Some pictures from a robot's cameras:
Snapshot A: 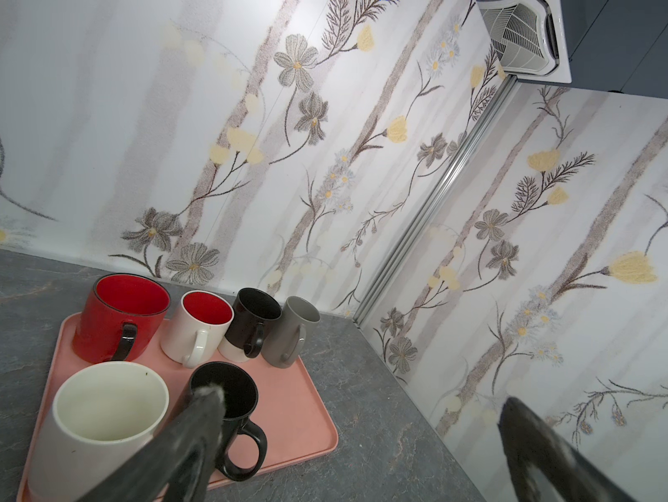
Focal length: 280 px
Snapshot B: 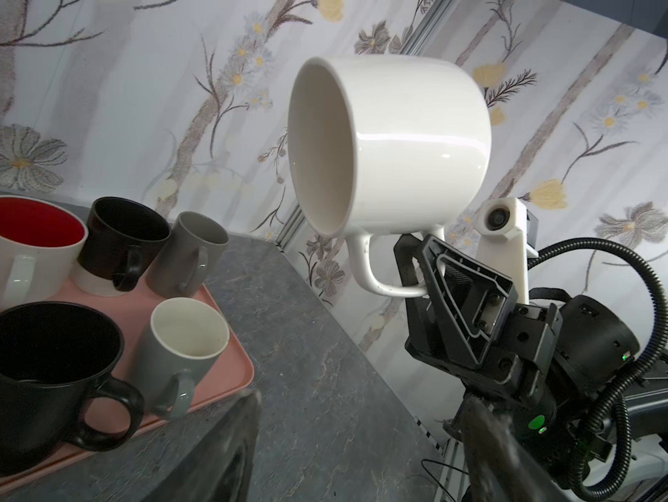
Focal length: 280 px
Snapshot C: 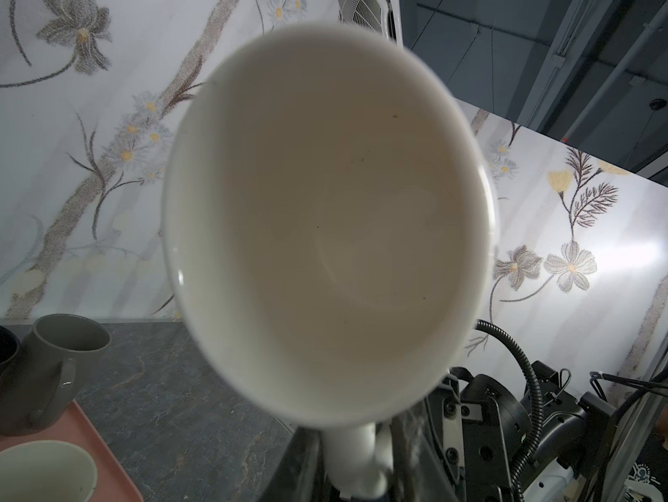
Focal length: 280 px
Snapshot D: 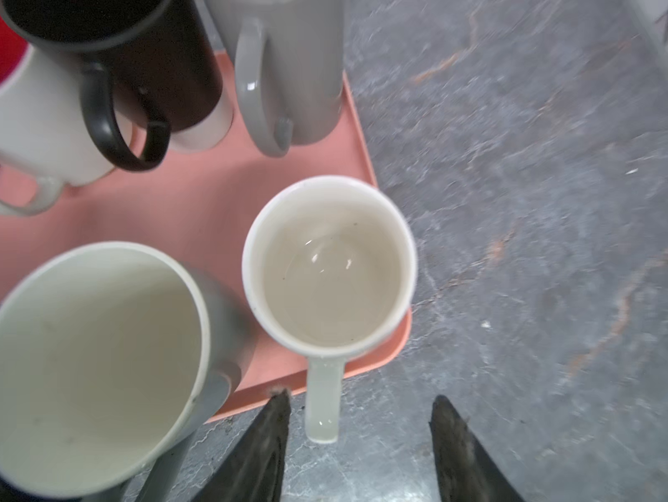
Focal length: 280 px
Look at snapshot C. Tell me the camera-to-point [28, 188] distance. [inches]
19.5

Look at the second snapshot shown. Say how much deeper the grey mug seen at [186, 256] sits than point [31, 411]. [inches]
8.8

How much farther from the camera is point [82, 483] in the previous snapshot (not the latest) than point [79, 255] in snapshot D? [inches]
6.5

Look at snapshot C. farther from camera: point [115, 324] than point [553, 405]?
Yes.

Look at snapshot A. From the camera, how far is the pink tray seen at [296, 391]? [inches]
21.6

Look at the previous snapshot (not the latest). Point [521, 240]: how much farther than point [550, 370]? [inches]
12.8

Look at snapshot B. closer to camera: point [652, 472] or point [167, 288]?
point [652, 472]

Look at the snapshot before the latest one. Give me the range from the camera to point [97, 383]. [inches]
20.0

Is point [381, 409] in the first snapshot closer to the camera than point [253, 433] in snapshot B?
No.

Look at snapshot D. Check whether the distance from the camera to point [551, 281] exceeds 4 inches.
Yes.

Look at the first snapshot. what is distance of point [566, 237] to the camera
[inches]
26.2

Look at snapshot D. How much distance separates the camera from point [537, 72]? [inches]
10.2

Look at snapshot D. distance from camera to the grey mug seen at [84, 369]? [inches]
5.1

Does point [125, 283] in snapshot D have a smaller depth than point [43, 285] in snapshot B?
Yes.

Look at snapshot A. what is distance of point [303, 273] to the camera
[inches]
33.9

